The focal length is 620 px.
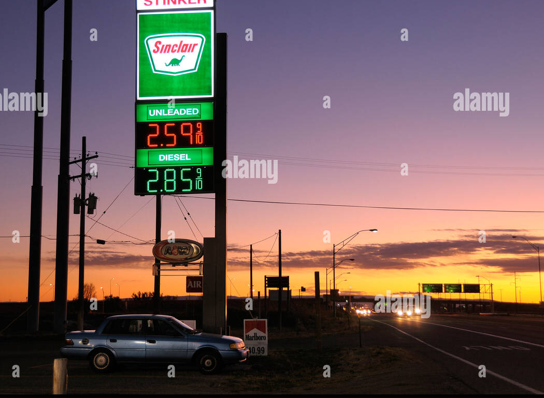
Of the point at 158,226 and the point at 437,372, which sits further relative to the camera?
the point at 158,226

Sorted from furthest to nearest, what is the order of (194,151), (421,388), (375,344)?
(375,344) > (194,151) > (421,388)

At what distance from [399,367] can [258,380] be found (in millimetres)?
4113

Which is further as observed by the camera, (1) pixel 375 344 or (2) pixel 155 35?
(1) pixel 375 344

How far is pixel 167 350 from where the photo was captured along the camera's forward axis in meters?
18.0

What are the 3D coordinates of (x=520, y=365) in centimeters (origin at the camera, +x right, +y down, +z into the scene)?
(716, 478, 1818)

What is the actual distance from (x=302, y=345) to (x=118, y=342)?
56.6ft

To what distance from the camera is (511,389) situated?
13005 millimetres

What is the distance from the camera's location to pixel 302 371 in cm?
1979

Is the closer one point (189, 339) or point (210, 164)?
point (189, 339)

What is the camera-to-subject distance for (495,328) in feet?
137

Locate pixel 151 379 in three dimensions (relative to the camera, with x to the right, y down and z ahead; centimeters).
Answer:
(-325, 488, 1670)

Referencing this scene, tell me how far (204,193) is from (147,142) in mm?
2770

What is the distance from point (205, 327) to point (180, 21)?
38.4 ft

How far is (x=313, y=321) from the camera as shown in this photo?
257ft

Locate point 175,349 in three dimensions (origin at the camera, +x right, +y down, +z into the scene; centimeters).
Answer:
(-279, 436, 1798)

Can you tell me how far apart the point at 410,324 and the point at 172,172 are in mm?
41237

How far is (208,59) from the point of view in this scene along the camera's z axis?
23.0 metres

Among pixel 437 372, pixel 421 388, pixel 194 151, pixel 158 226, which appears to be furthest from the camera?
pixel 158 226

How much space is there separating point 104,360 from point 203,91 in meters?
10.1

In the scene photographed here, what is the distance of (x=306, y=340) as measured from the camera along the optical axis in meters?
38.9

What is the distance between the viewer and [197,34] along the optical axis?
23.4m

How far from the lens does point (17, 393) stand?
45.2 ft
